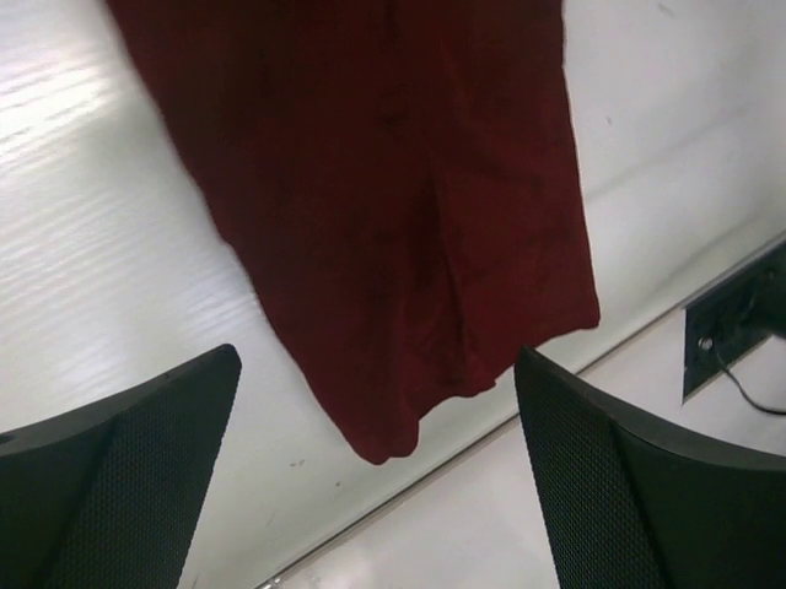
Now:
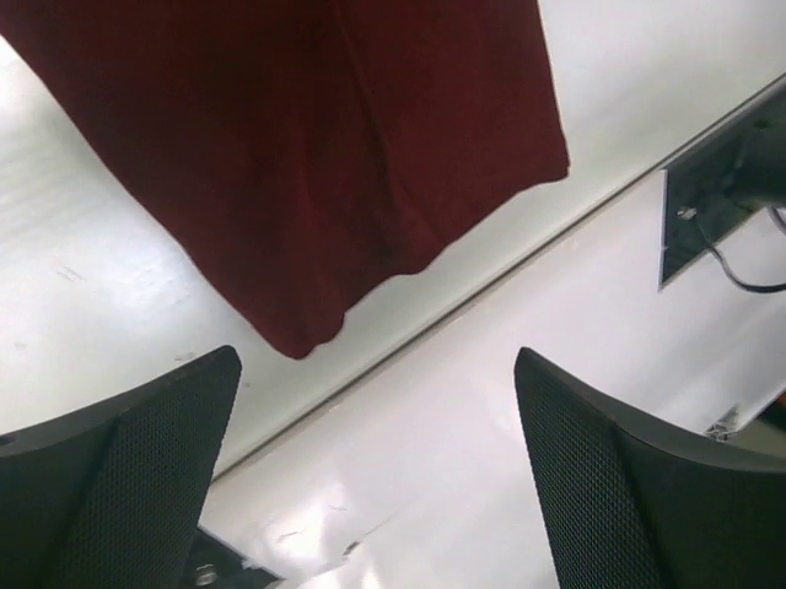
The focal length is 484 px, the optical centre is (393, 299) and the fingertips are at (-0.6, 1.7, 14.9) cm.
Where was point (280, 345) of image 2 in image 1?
[363, 452]
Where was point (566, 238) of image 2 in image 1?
[600, 366]
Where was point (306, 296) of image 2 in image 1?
[388, 417]
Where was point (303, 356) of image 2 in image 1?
[381, 462]
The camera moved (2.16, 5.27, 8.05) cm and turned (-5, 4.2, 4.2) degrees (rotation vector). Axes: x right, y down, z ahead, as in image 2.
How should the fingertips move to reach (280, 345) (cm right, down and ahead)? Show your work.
Same point in image 1: (363, 452)
Lens distortion: small
Without the rotation = (363, 452) rotated by (5, -4.2, -4.2) degrees = (338, 411)
Disparity in y = 411 − 345 = 66 px
Pixels from centre = 411 − 299 = 112 px
Depth = (focal length × move down − pixels from centre × move ahead) ÷ disparity = (484 × 5.27 − 112 × 8.05) ÷ 66 = (2550.68 − 901.6) ÷ 66 = 1649.08 ÷ 66 = 25.0 cm
Right of the camera = (x − centre x) × depth ÷ focal length = (280 − 393) × 25.0 ÷ 484 = -5.8 cm
Down from the camera = (y − centre y) × depth ÷ focal length = (345 − 299) × 25.0 ÷ 484 = 2.4 cm
From the fingertips = (right, down, depth) − fingertips = (-5.8, 2.4, 25.0) − (-0.6, 1.7, 14.9) = (-5.2, 0.7, 10.1) cm
Between the fingers? no
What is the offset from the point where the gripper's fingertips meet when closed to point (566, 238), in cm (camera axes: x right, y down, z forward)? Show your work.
Same point in image 1: (600, 366)
Lens distortion: small
Without the rotation = (600, 366) rotated by (5, -4.2, -4.2) degrees = (561, 309)
Disparity in y = 309 − 238 = 71 px
Pixels from centre = 309 − 299 = 10 px
Depth = (focal length × move down − pixels from centre × move ahead) ÷ disparity = (484 × 5.27 − 10 × 8.05) ÷ 71 = (2550.68 − 80.5) ÷ 71 = 2470.18 ÷ 71 = 34.8 cm
Right of the camera ≈ 12.6 cm
Down from the camera ≈ -4.4 cm
From the fingertips = (right, down, depth) − fingertips = (12.6, -4.4, 34.8) − (-0.6, 1.7, 14.9) = (13.2, -6.1, 19.9) cm
Between the fingers? no
